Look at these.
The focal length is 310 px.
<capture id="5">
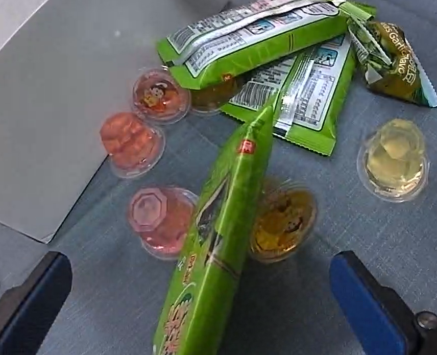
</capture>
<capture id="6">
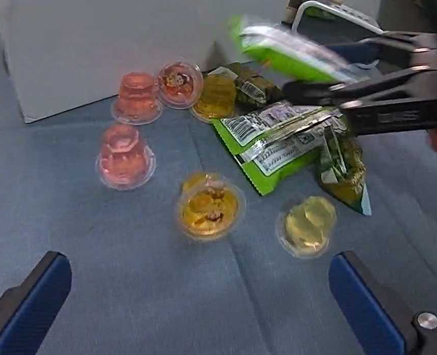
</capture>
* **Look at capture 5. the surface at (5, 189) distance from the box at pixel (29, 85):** 6.7 centimetres
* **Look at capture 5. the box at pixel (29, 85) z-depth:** 15.4 centimetres
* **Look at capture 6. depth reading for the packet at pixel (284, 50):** 20.2 centimetres
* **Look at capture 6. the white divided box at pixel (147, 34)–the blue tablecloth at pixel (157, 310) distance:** 20.9 centimetres
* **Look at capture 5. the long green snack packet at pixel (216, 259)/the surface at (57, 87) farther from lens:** the surface at (57, 87)
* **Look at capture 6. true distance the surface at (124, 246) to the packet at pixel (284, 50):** 17.2 centimetres
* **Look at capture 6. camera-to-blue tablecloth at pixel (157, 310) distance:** 17.7 centimetres
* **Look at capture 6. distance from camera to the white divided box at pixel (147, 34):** 23.7 centimetres
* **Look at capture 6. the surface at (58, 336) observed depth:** 15.1 centimetres
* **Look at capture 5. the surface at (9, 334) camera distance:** 6.1 centimetres
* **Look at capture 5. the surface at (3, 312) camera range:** 6.6 centimetres
